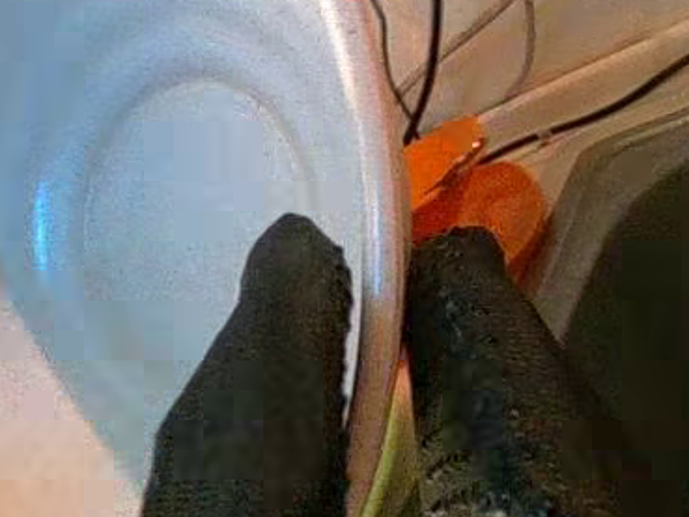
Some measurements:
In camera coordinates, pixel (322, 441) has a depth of 64 millimeters.
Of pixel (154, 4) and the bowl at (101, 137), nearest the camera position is pixel (154, 4).
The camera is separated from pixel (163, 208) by 163 millimeters.
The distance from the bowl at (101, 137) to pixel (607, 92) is 438 millimeters.
